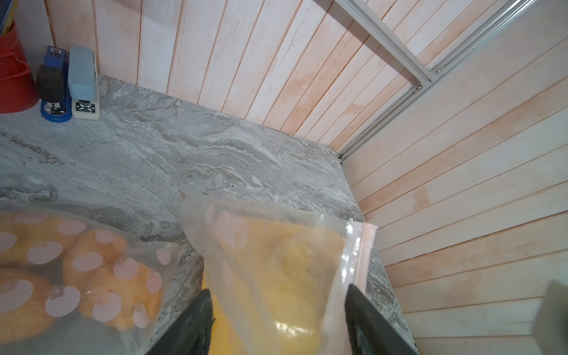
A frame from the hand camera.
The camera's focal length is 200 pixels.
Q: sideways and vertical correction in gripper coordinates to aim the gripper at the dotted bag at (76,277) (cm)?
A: left 21.7, down 9.3
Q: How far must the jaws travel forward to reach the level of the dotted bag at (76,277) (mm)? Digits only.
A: 84
